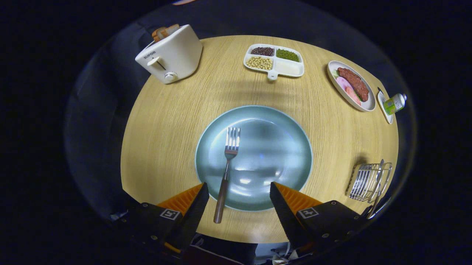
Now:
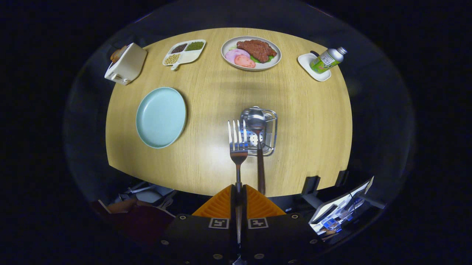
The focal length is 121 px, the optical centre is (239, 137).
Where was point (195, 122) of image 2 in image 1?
[311, 173]
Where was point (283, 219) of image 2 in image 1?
on the gripper
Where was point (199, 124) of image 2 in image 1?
[317, 176]
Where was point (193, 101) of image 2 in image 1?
[310, 140]
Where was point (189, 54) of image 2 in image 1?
[286, 64]
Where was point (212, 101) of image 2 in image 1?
[333, 144]
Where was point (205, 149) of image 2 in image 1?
hidden
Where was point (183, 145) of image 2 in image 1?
hidden
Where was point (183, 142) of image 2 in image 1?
hidden
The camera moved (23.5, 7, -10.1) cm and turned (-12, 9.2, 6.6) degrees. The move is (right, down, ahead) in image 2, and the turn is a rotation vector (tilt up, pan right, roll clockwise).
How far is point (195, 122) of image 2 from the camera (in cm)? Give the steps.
In image 1: (311, 173)
Lens distortion: too large to triangulate
Estimated depth: about 32.4 cm
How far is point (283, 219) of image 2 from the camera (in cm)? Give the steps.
In image 1: it moves with the camera, so can't triangulate
Estimated depth: about 6.0 cm
